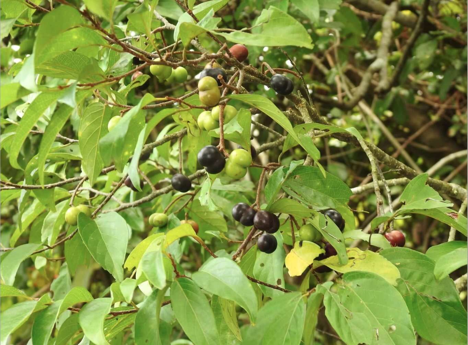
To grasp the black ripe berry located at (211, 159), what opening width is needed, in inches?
0.4 in
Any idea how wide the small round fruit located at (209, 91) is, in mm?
10 mm
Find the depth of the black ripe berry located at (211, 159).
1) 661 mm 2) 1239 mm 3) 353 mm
3
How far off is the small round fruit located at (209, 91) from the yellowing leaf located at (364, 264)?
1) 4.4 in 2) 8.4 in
1
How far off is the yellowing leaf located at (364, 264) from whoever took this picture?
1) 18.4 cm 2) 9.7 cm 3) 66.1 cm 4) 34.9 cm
4
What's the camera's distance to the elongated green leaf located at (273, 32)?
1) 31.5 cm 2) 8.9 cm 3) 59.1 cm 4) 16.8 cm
1
